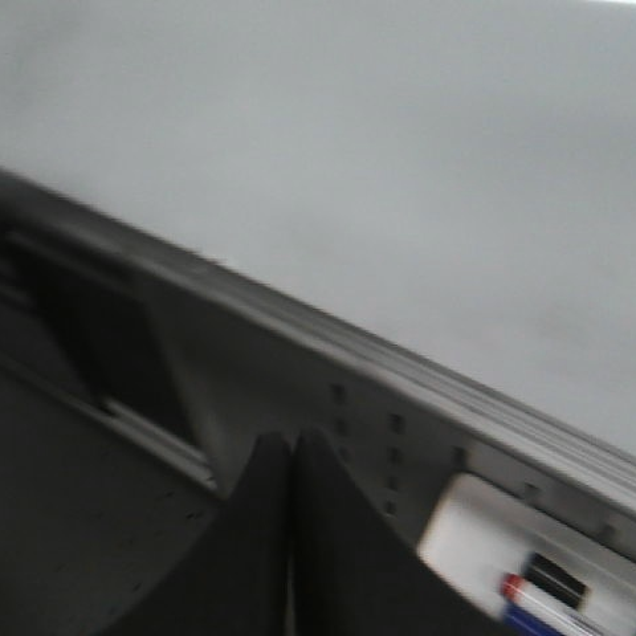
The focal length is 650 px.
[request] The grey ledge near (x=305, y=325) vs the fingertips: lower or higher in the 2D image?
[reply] higher
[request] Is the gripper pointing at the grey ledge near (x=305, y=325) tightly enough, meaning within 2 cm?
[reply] no
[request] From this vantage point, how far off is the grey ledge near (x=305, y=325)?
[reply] about 27.2 cm
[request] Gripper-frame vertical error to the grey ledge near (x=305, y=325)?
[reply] 3.3 cm down
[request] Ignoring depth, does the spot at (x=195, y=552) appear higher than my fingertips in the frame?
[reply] no
